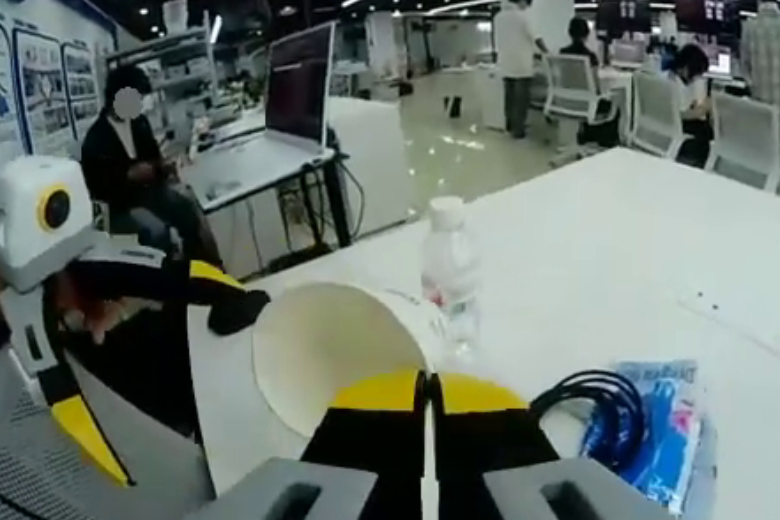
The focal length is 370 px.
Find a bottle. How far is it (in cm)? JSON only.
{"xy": [450, 262], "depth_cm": 34.6}
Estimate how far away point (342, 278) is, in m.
0.55
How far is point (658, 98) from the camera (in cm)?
204.7
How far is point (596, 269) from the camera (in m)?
0.51
